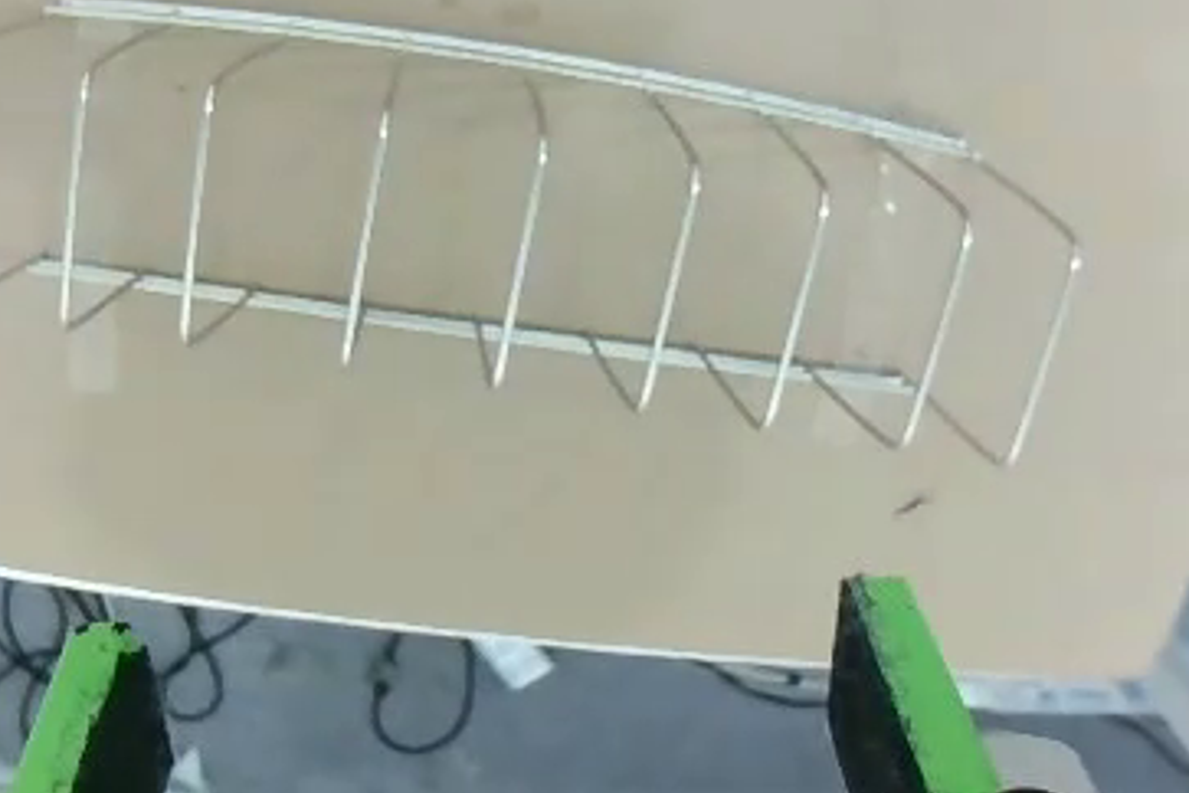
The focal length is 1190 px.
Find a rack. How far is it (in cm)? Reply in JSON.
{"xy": [754, 381], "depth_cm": 40.5}
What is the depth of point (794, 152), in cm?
38.0
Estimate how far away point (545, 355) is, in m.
0.399
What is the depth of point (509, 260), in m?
0.388
